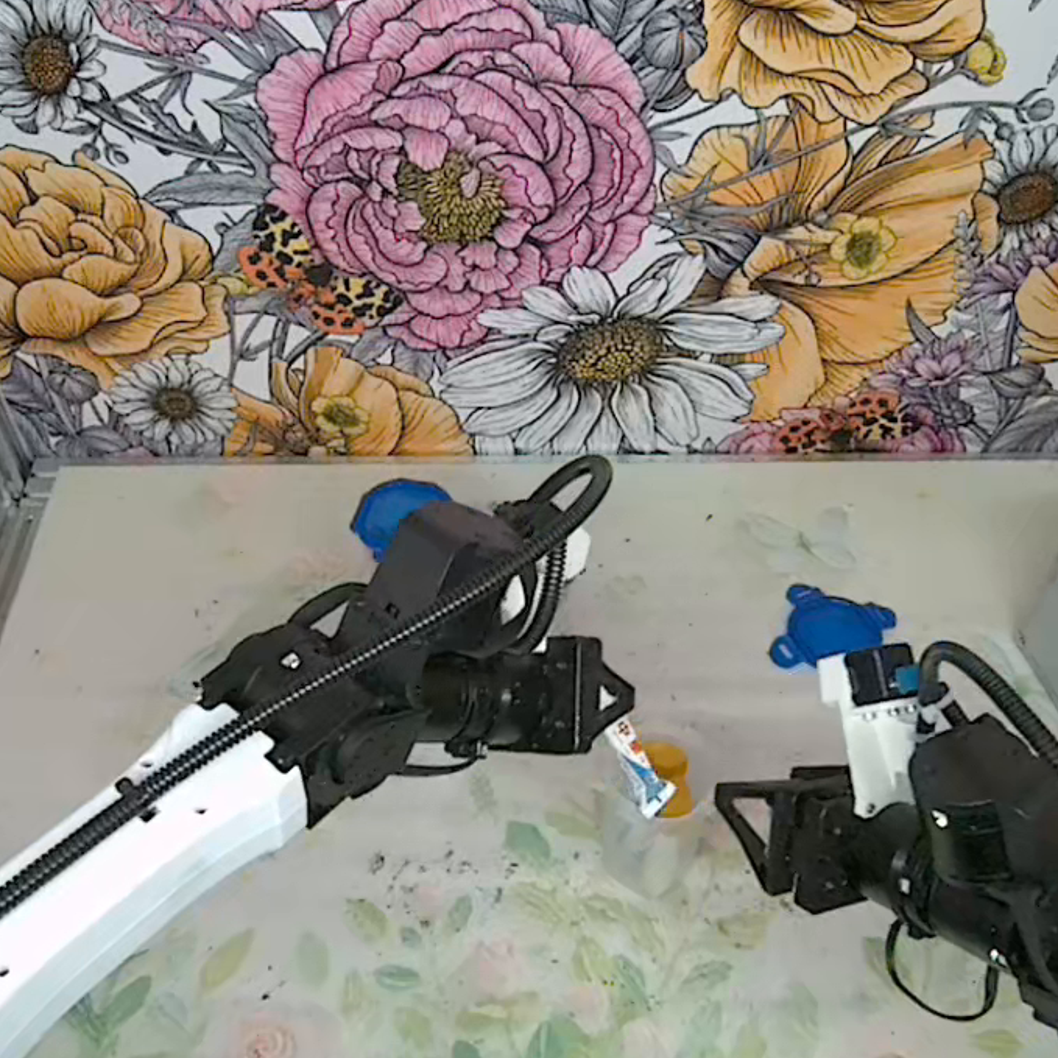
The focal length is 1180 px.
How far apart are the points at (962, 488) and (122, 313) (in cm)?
87.2
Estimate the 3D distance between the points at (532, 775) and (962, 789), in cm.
50.7
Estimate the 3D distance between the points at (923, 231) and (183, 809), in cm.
85.9
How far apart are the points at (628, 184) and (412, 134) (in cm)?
19.0
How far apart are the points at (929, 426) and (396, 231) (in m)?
0.60
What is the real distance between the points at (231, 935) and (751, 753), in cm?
45.1
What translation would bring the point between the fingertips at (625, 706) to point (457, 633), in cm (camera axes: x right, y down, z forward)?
-9.7, -5.5, -15.9
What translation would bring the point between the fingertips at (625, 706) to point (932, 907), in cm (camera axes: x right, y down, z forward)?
14.5, 8.7, -14.3
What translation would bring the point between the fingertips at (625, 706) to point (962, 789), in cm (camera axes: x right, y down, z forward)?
13.9, 1.5, -20.2
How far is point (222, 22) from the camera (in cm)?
92.7
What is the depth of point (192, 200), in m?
1.04
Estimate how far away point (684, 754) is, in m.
0.88
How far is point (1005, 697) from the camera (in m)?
0.51
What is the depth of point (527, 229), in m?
1.06
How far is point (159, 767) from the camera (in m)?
0.50
